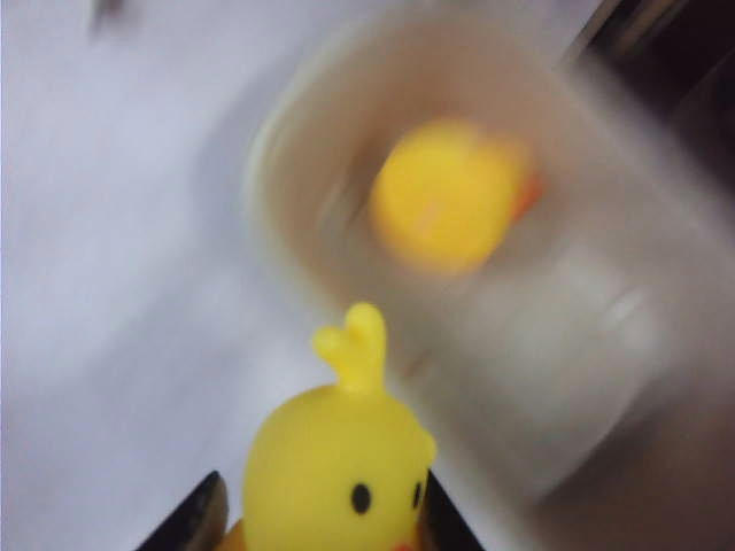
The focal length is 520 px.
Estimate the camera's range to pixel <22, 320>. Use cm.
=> 18.8 cm
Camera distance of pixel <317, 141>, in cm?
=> 17.6 cm
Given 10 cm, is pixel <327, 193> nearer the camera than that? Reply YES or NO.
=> NO
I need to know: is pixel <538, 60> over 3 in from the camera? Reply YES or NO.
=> YES
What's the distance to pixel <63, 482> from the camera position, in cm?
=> 17.9 cm
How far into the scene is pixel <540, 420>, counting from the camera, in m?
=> 0.196 m
